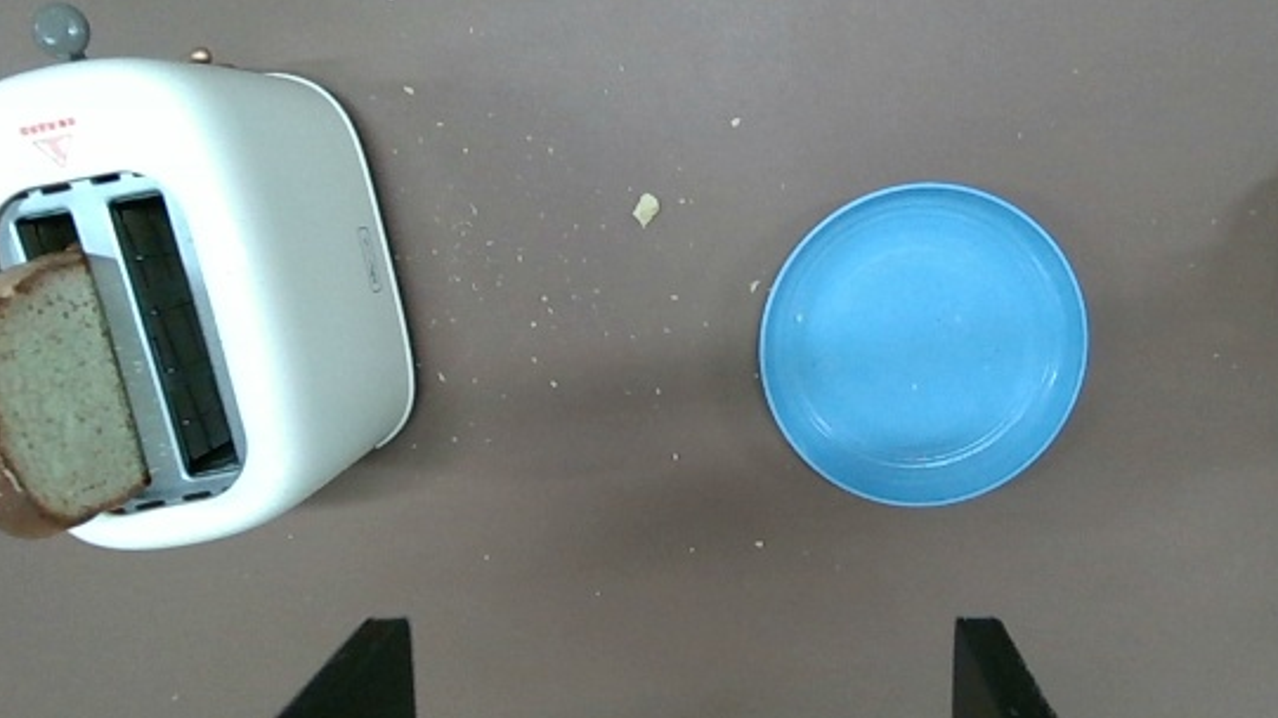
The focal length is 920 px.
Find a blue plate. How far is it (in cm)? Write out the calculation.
Pixel: (922, 346)
Edge pixels: (761, 344), (1085, 344)
Size in pixels = 1085 - 761 = 324 px
Actual size ≈ 19.7 cm
Distance from the camera = focal length * actual size / size in pixels = 920 * 19.7 / 324 = 55.9 cm
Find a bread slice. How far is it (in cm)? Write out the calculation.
Pixel: (62, 457)
Edge pixels: (2, 273), (74, 522)
Size in pixels = sqrt((74 - 2)^2 + (522 - 273)^2) = 259 px
Actual size ≈ 10.4 cm
Distance from the camera = focal length * actual size / size in pixels = 920 * 10.4 / 259 = 36.9 cm
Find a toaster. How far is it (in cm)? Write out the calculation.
Pixel: (209, 185)
Edge pixels: (134, 60), (251, 525)
Size in pixels = sqrt((251 - 134)^2 + (525 - 60)^2) = 479 px
Actual size ≈ 21.1 cm
Distance from the camera = focal length * actual size / size in pixels = 920 * 21.1 / 479 = 40.5 cm
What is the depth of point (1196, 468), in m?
0.589
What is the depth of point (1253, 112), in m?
0.557
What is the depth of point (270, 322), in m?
0.408
